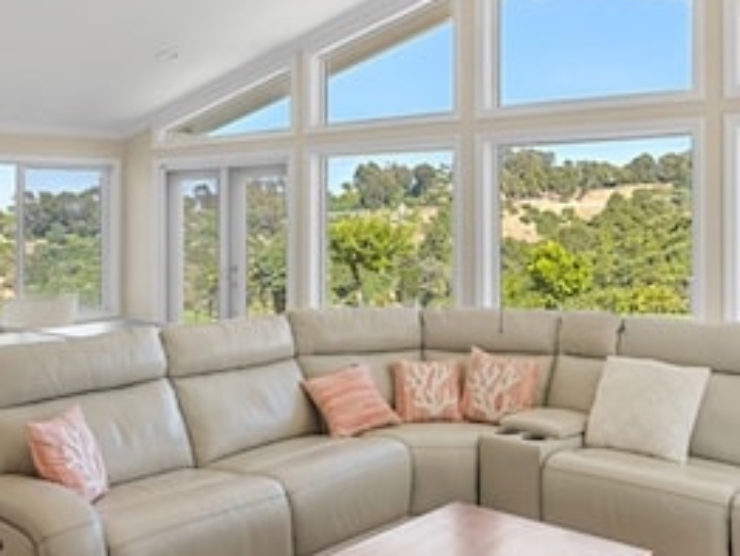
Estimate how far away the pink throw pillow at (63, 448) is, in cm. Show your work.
Endpoints: (57, 413), (93, 502)
True span ≈ 32.9 cm
Apparent span = √((93 − 57)² + (502 − 413)²) = 96 px
Focal length ≈ 890 px
Depth = focal length × true span ÷ apparent span = 890 × 32.9 ÷ 96 = 305.0 cm
